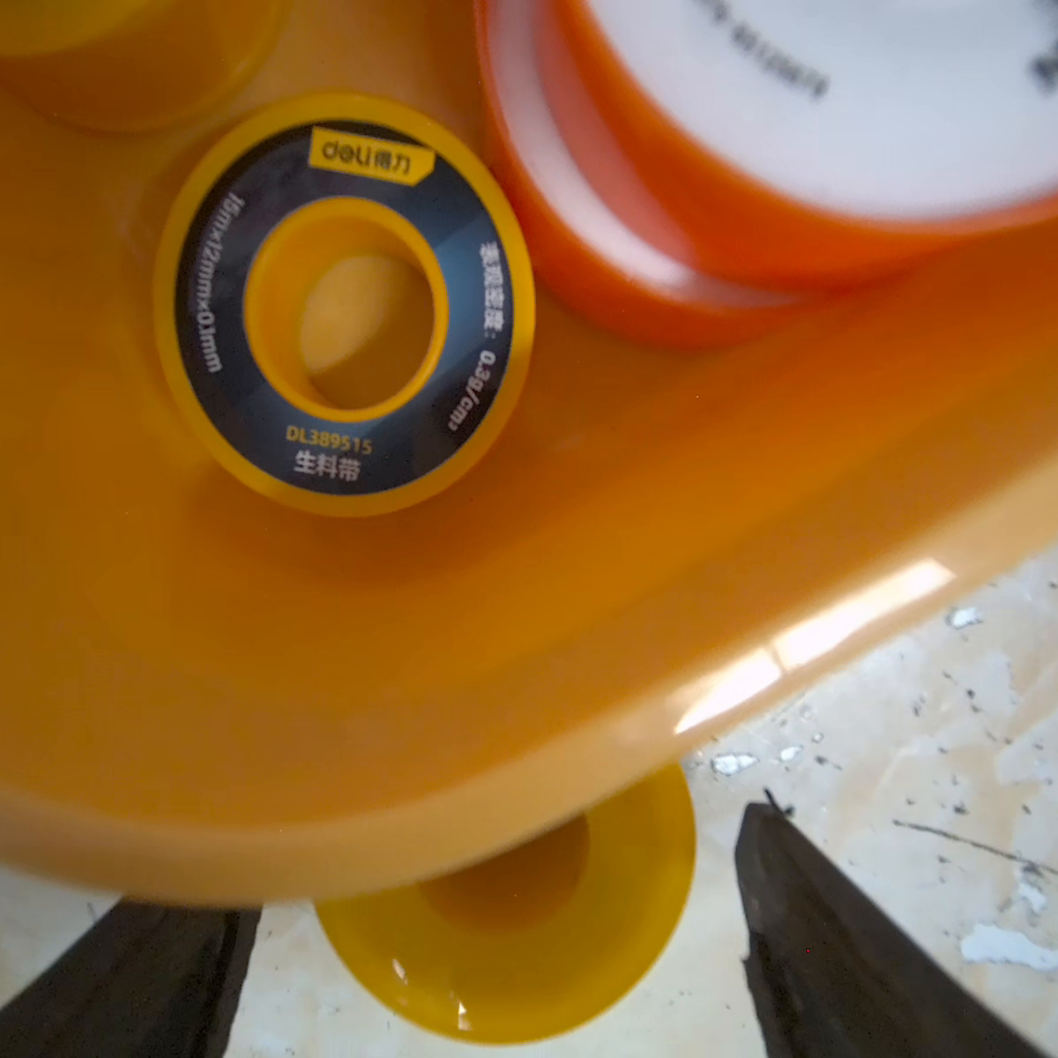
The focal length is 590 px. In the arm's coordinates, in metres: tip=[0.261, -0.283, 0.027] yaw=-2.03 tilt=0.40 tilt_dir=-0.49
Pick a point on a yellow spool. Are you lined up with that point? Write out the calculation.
Yellow spool: pixel (512, 964)
Where the gripper would land: (486, 847)
Gap right in the picture ~ 0.004 m
Gap up in the picture ~ -0.012 m
Picture right, in the arm's axes = (cos(yaw), sin(yaw)) = (cos(-2.03), sin(-2.03)) = (-0.443, -0.896)
Picture up, in the arm's axes = (-sin(yaw), cos(yaw)) = (0.896, -0.443)
Move = gap right * picture right + gap up * picture up = 0.004 * (-0.443, -0.896) + (-0.012) * (0.896, -0.443) = (-0.013, 0.002) m
Goal = tip + move = (0.261, -0.283) + (-0.013, 0.002) = (0.248, -0.281) m
Distance to move = sqrt((-0.013)**2 + 0.002**2) = 0.013 m
Lined up (within 0.02 m)? 0.013 < 0.02, so yes
